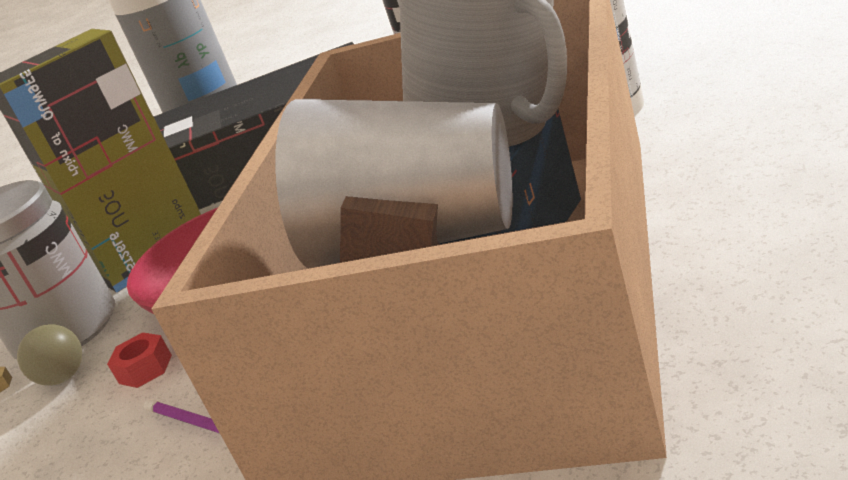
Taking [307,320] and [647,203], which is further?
[647,203]

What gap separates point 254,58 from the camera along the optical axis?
45.06 inches

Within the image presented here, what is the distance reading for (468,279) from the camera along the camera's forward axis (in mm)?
373

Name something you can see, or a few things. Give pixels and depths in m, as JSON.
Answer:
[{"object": "ball", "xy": [49, 355], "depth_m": 0.598}, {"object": "mug", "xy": [486, 57], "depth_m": 0.500}]

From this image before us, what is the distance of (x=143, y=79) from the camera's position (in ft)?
4.002

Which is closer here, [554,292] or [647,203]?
[554,292]

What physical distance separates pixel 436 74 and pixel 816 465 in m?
0.272

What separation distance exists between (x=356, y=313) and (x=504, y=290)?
6.4 centimetres

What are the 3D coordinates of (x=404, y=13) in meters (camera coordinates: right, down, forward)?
(-0.011, -0.124, 0.514)

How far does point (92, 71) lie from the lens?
26.13 inches

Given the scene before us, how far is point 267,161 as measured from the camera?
1.709 ft

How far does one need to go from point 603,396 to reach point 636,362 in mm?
23

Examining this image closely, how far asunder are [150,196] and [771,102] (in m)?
0.457

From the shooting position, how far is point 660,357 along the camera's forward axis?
46.4cm

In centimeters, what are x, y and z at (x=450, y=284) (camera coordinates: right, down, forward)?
(1.1, 1.8, 37.6)

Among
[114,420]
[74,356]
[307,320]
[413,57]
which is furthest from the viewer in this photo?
[74,356]

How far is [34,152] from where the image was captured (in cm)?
65.6

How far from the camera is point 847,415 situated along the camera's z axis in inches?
15.67
